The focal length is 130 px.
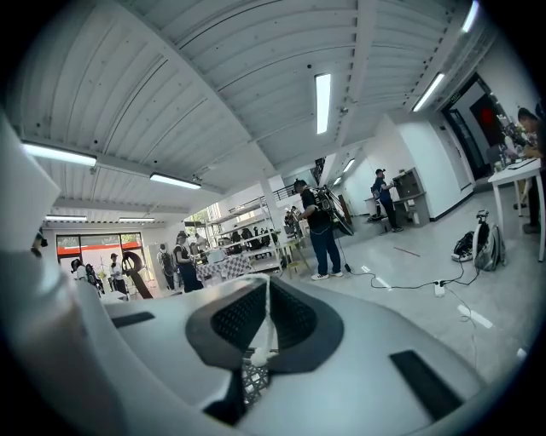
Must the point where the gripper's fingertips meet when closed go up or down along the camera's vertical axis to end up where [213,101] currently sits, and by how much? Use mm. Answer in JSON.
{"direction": "up", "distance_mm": 1459}

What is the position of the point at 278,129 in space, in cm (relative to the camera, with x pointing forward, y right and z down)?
(226.7, 16.2, -169.8)

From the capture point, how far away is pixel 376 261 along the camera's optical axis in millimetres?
1810

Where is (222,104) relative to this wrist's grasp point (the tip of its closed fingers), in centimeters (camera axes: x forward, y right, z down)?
(118.5, -60.9, -147.2)

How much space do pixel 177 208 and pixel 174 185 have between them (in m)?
1.723

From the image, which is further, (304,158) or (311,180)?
(311,180)

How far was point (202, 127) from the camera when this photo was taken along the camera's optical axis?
1.715 metres

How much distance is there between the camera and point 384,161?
9.718 feet

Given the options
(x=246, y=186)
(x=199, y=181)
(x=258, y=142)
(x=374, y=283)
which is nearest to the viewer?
(x=374, y=283)

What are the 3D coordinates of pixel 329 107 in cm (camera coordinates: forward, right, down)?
(152.5, 90.6, -163.8)

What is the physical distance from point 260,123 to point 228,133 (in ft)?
2.026

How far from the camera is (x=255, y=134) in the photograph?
2330 mm

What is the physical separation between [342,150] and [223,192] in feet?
13.362

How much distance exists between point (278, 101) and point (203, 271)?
10.911ft

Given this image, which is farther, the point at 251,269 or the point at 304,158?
the point at 304,158

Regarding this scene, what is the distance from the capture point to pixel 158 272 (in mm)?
3827

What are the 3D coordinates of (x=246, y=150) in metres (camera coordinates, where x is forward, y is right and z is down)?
(2.703, -0.527, -1.457)

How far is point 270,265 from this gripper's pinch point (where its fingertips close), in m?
3.393

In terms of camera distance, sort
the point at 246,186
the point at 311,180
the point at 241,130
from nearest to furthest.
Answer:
1. the point at 241,130
2. the point at 246,186
3. the point at 311,180

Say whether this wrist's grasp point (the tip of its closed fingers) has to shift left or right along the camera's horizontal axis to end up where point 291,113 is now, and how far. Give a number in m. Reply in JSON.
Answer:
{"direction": "right", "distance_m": 0.394}

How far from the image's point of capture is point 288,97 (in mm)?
1640

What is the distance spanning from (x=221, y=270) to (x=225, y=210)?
3264 millimetres

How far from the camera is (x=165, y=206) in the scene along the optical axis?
151.12 inches

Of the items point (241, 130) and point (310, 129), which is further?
point (310, 129)

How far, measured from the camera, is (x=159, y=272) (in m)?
3.842

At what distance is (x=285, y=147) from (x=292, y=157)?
0.661m

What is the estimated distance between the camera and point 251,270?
271.2 centimetres
